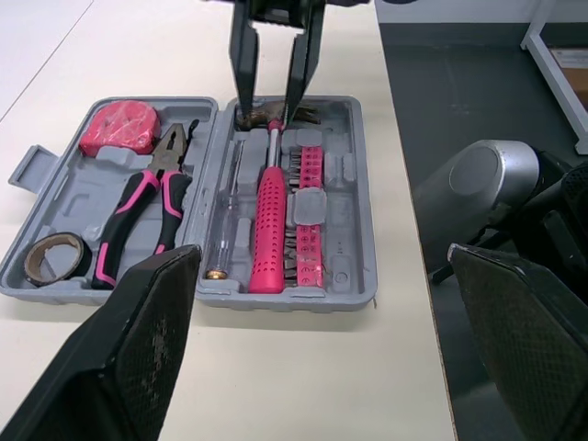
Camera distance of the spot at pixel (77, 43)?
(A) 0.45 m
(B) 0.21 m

(A)

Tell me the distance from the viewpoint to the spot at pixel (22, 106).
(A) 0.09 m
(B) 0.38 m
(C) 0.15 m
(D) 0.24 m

(B)

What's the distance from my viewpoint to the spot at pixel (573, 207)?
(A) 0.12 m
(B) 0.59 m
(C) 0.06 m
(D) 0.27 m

(D)

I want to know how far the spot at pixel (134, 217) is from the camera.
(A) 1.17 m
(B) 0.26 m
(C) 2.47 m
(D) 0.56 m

(B)

